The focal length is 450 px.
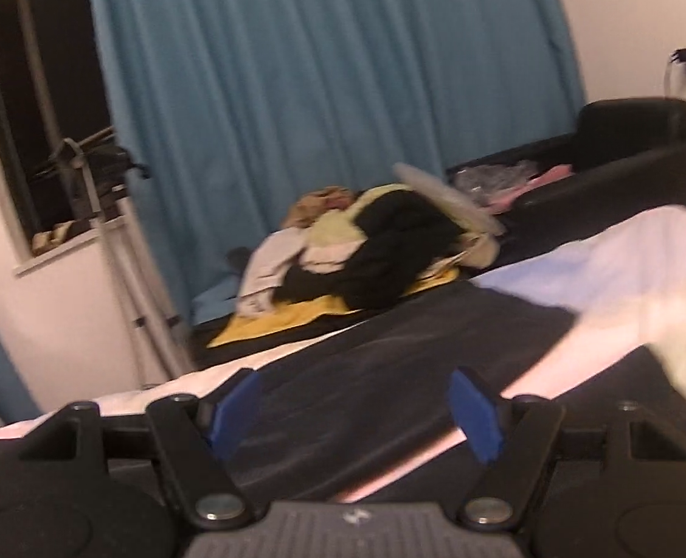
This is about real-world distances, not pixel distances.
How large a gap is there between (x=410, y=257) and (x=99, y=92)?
52.39 inches

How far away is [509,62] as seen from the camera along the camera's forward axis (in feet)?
4.74

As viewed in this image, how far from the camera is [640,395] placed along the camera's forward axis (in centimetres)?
29.9

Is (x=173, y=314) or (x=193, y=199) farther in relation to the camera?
(x=193, y=199)

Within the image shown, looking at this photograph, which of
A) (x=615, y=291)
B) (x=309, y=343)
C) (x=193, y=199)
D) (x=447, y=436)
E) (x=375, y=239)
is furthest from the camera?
(x=193, y=199)

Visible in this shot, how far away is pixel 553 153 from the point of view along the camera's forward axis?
4.815ft

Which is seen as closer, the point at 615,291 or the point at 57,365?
the point at 615,291

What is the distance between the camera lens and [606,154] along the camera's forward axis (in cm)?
132.1

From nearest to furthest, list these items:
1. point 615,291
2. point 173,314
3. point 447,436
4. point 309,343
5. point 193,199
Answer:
point 447,436 < point 615,291 < point 309,343 < point 173,314 < point 193,199

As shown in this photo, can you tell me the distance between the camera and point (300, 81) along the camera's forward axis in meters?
1.40

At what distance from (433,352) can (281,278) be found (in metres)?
0.77

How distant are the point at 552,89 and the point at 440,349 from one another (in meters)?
1.47

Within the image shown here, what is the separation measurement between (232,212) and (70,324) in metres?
0.84

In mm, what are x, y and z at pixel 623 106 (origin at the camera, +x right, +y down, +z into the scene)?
(917, -563, 1203)

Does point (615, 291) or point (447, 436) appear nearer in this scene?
point (447, 436)

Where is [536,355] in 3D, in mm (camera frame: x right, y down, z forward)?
(189, 76, 410)

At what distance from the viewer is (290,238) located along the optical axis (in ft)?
4.27

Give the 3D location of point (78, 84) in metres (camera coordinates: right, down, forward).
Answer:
(-1.039, -0.750, 1.429)

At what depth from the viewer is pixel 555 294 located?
0.49 metres

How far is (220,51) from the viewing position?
1.34m

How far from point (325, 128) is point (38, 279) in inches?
50.50

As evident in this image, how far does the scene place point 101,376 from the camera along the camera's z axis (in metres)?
1.66

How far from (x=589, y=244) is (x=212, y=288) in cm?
121.0
